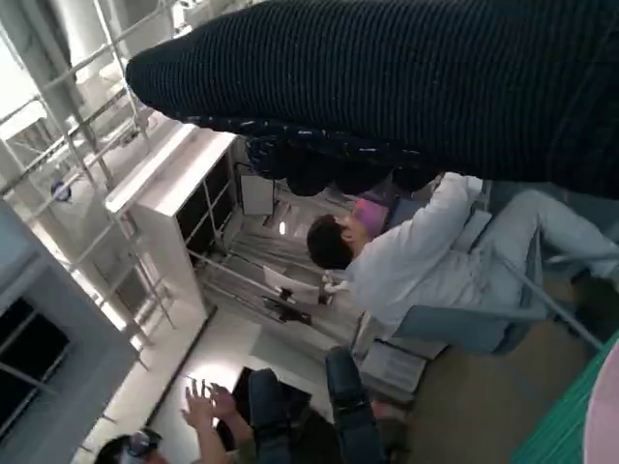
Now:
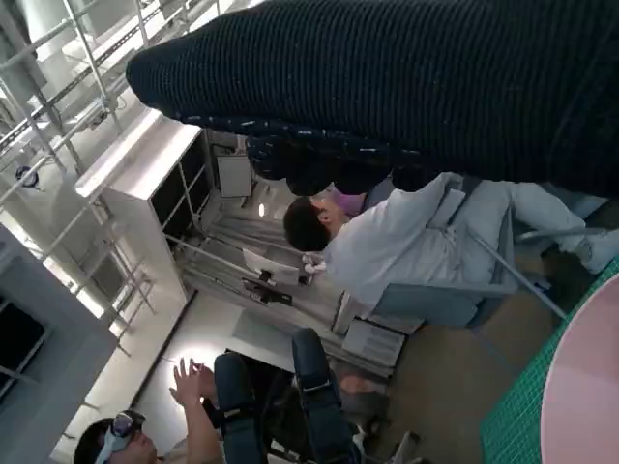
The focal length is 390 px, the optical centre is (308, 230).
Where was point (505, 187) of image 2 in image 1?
[533, 209]
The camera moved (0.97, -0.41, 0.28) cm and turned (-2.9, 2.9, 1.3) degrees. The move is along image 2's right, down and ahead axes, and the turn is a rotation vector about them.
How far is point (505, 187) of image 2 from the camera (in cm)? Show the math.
Same point in image 1: (533, 209)
Lens distortion: small
With the camera's turn undone = (533, 209) rotated by (2.9, -2.9, -1.3) degrees = (508, 185)
Parallax in x = 508 - 505 = 3 px, too small to triangulate
Depth by eye ≈ 146.6 cm
